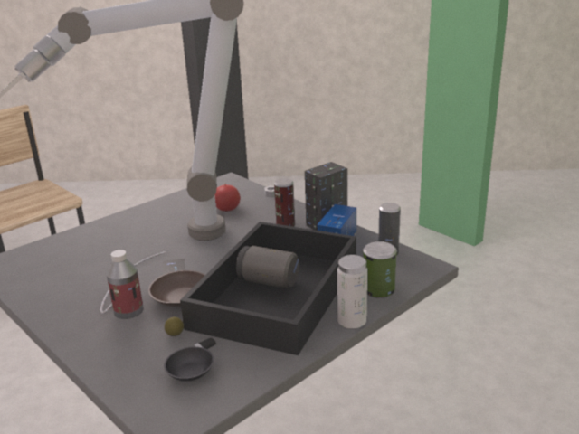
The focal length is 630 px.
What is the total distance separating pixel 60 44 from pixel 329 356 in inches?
38.66

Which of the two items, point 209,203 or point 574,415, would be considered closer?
point 209,203

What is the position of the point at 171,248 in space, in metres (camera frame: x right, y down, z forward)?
(-0.308, 0.082, 1.676)

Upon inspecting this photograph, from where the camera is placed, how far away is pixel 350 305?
1.291 m

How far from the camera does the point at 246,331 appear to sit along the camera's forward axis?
4.202 feet

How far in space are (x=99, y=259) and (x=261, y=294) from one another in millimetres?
462

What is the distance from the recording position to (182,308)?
1.325 metres

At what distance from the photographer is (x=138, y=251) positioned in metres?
1.665

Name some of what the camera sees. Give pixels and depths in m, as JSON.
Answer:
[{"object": "box", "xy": [324, 191], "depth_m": 1.663}, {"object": "jar", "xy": [268, 267], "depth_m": 1.436}, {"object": "bowl", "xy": [188, 363], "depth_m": 1.242}, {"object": "can", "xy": [390, 224], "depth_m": 1.535}]

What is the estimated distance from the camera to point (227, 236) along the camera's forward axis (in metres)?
1.722

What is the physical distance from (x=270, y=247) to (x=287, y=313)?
0.288 meters

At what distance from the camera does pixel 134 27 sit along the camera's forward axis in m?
1.548

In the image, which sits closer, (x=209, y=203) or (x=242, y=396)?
(x=242, y=396)

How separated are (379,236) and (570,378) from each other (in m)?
1.391

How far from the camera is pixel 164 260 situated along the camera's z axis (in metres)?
1.615

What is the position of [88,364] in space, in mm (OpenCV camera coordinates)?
(-393, 289, 1262)

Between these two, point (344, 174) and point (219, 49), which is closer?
point (219, 49)

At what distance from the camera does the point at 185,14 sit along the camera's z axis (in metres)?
1.499
